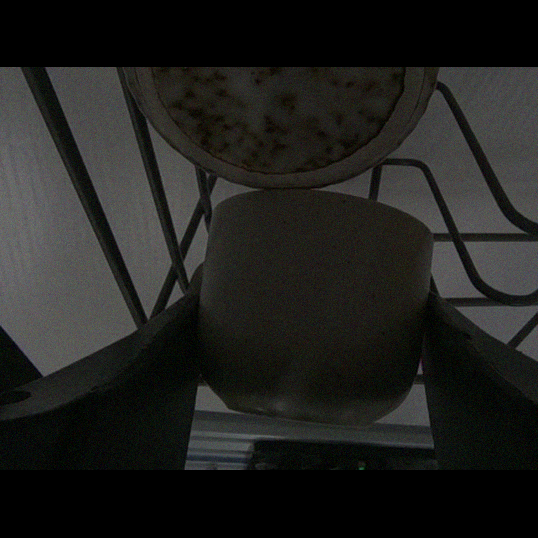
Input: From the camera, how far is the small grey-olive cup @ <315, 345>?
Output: 4.3 inches
